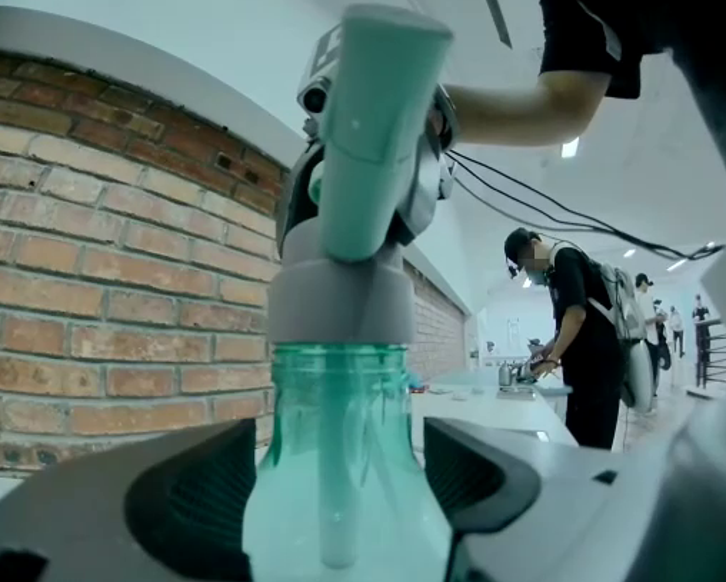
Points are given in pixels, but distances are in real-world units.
Query: I'd like to know the distance between the spot at (489, 442) and the spot at (182, 255).
Result: 459 millimeters
Query: what is distance of the spot at (495, 229) to the camera
Result: 3024 millimeters
Query: How far does the spot at (488, 466) lie from the point of view of this shot?
Result: 45 millimeters
Query: Camera distance of the spot at (182, 255)?
Result: 312 millimeters
